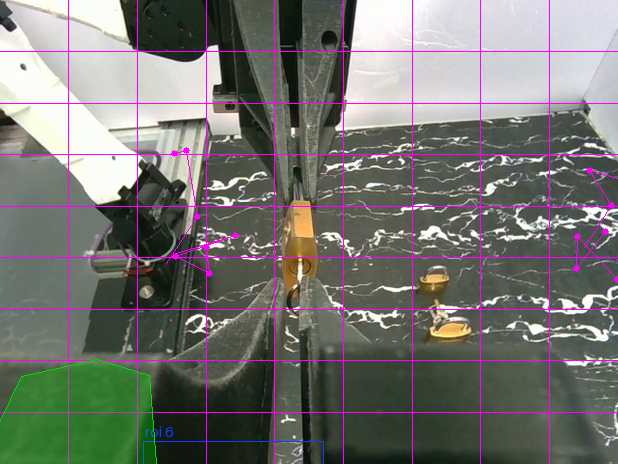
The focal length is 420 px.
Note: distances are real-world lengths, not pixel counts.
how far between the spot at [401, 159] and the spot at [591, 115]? ~39.2 centimeters
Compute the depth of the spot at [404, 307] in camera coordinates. ~54.8 centimeters
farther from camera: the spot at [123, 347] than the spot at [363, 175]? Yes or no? no
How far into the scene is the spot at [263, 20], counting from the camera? ~19.0 centimeters
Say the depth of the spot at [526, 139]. ~74.0 centimeters
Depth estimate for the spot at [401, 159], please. ~72.5 centimeters
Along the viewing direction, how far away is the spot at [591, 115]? ~78.2 centimeters
